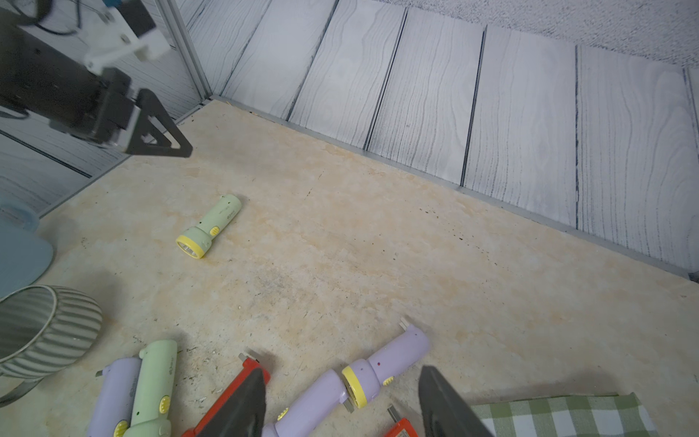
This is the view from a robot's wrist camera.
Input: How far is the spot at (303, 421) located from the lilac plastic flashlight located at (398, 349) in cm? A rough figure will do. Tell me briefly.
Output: Looks like 14 cm.
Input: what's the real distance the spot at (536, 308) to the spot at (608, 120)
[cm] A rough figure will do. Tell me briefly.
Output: 28 cm or so.
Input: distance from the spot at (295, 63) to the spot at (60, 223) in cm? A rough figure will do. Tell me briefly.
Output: 53 cm or so.
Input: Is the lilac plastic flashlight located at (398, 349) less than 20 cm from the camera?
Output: Nope.
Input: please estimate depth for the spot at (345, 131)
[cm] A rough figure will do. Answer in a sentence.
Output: The depth is 57 cm.
